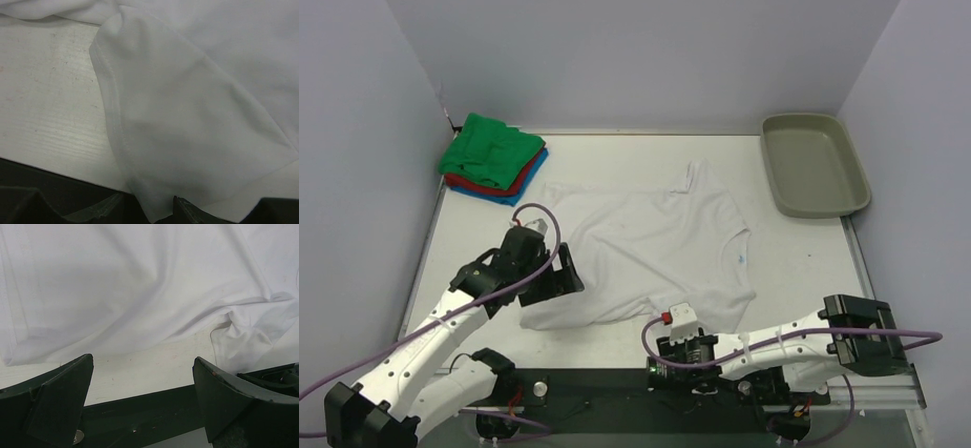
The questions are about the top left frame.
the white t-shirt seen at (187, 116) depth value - 14.8cm
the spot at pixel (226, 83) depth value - 14.5cm
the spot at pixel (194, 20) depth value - 12.9cm
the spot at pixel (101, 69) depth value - 13.6cm
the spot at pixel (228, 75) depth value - 14.4cm
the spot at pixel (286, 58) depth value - 13.6cm
